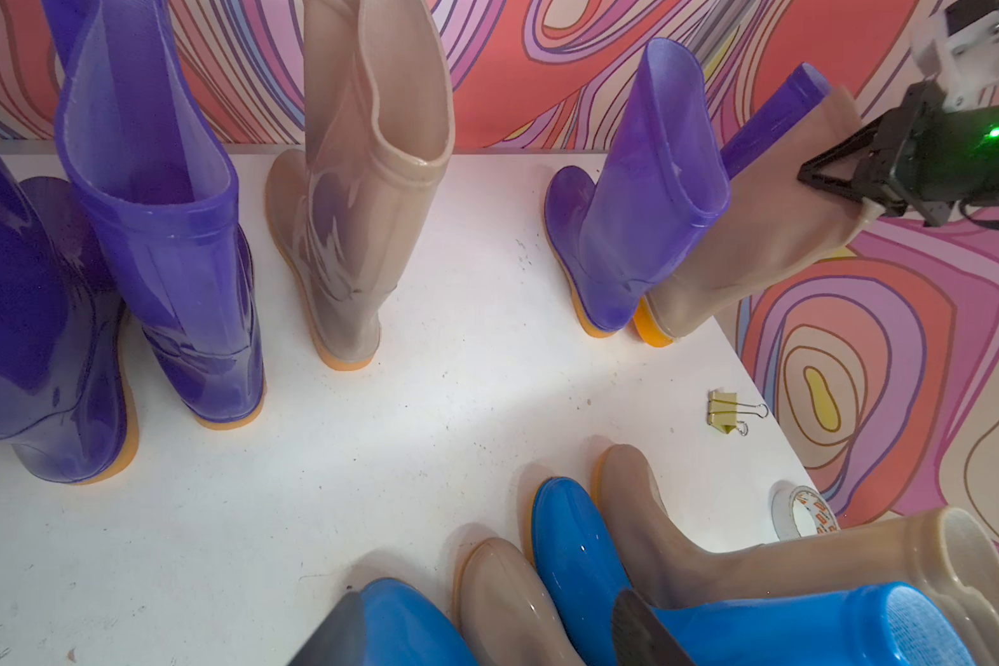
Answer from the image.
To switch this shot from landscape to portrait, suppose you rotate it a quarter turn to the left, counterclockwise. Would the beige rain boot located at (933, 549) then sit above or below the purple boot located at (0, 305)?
above

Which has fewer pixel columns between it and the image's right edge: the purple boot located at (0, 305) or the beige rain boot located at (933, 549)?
the beige rain boot

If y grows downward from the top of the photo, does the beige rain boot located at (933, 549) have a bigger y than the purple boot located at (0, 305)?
yes

